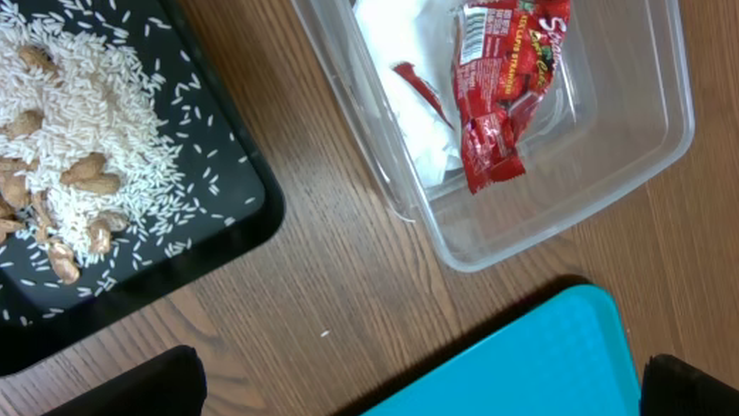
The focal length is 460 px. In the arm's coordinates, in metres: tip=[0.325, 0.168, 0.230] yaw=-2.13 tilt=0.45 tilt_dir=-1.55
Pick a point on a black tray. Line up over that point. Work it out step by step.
Black tray: pixel (56, 314)
Where the gripper would land: (292, 187)
Gap right in the picture ≈ -0.142 m
Gap up in the picture ≈ -0.070 m
Picture right, in the arm's axes = (cos(yaw), sin(yaw)) = (cos(-2.13), sin(-2.13)) = (-0.531, -0.848)
Picture up, in the arm's axes = (-sin(yaw), cos(yaw)) = (0.848, -0.531)
Move = gap right * picture right + gap up * picture up = -0.142 * (-0.531, -0.848) + (-0.070) * (0.848, -0.531) = (0.016, 0.158) m
New position = tip + move = (0.325, 0.168) + (0.016, 0.158) = (0.341, 0.326) m
Length of the move = sqrt(0.016^2 + 0.158^2) = 0.159 m
Lined up already (within 0.02 m)? 0.159 >= 0.02, so no
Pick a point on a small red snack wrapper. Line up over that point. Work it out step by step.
Small red snack wrapper: pixel (512, 29)
Where the gripper would land: (292, 187)
Gap right in the picture ≈ 0.121 m
Gap up in the picture ≈ 0.098 m
Picture right, in the arm's axes = (cos(yaw), sin(yaw)) = (cos(-2.13), sin(-2.13)) = (-0.531, -0.848)
Picture up, in the arm's axes = (-sin(yaw), cos(yaw)) = (0.848, -0.531)
Move = gap right * picture right + gap up * picture up = 0.121 * (-0.531, -0.848) + 0.098 * (0.848, -0.531) = (0.019, -0.155) m
New position = tip + move = (0.325, 0.168) + (0.019, -0.155) = (0.344, 0.013) m
Length of the move = sqrt(0.019^2 + (-0.155)^2) = 0.156 m
Lined up already (within 0.02 m)? 0.156 >= 0.02, so no
